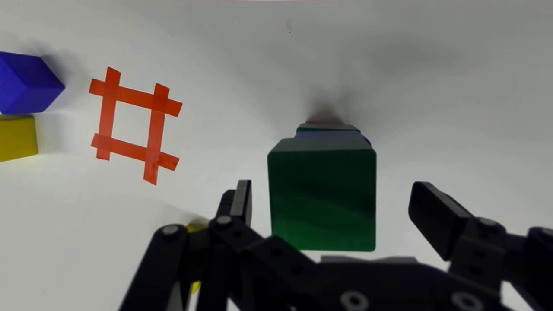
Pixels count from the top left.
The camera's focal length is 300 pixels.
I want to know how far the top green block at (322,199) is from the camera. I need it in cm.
13.6
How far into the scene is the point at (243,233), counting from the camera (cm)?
10.7
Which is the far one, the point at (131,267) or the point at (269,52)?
point at (131,267)
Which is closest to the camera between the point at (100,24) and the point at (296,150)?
point at (296,150)
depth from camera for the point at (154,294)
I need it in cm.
7.8
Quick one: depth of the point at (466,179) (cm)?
31.8
